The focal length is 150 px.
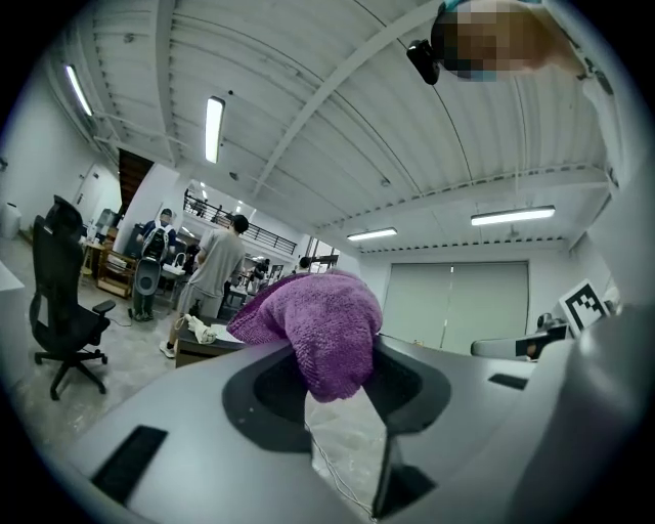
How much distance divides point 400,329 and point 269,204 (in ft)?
14.94

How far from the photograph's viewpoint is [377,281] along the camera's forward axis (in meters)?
4.58

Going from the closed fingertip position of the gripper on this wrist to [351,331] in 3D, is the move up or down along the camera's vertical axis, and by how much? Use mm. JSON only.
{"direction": "up", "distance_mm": 19}

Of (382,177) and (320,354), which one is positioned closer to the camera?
(320,354)

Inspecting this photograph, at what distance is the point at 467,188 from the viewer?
5.165 ft

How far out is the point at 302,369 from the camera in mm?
67

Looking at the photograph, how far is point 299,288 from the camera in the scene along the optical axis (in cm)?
8.7

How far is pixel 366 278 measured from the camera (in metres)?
4.86

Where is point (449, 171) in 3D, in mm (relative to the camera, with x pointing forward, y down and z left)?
(1490, -1130, -1497)

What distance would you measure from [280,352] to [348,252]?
491.2 cm

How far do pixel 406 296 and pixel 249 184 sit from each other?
467.6 centimetres

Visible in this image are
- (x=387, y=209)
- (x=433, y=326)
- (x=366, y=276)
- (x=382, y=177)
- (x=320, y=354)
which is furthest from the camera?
(x=366, y=276)

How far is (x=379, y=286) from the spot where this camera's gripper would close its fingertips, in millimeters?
4673

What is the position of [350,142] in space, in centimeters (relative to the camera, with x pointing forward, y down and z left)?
(159.0, -143.3, -24.5)

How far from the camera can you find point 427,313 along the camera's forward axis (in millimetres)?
3358

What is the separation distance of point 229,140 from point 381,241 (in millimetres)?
3933

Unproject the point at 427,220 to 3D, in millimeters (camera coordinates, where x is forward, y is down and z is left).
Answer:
(2610, -778, -1841)

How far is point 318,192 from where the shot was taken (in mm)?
2751

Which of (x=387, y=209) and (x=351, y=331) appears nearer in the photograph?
(x=351, y=331)

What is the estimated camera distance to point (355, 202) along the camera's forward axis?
2752 millimetres

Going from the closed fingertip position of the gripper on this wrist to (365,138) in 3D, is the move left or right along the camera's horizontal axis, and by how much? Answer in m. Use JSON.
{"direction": "right", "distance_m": 0.401}

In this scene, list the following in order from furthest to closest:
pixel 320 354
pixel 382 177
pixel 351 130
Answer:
pixel 382 177, pixel 351 130, pixel 320 354

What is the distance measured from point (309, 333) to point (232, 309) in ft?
11.83

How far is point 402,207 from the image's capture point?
2363mm

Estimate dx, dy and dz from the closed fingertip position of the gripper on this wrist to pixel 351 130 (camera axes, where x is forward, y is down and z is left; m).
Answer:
(1.311, -1.523, -0.231)

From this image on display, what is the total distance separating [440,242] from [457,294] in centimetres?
131.3

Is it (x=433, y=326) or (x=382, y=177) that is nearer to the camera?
(x=382, y=177)
